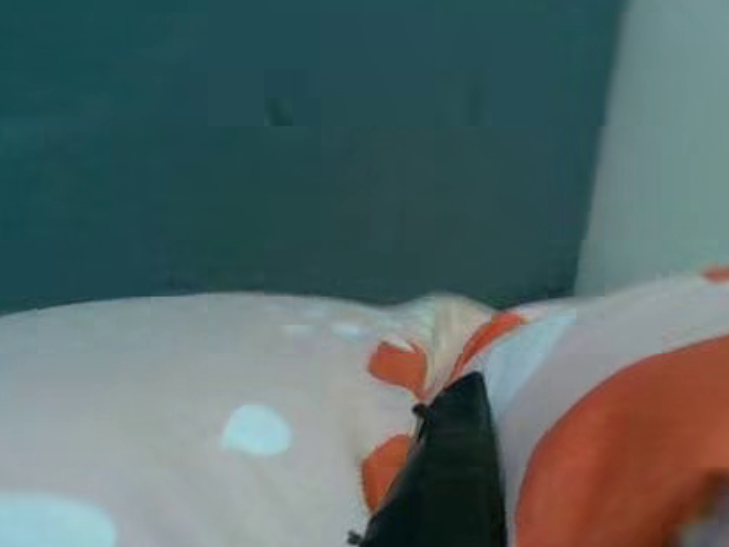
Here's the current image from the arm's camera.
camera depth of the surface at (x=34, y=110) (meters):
0.50
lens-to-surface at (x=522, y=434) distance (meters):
0.08
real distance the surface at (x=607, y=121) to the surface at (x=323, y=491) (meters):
0.84
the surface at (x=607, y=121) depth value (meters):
0.85
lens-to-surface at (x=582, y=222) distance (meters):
0.86
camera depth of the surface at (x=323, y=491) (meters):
0.09
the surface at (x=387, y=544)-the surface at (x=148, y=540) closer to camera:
surface at (x=387, y=544)
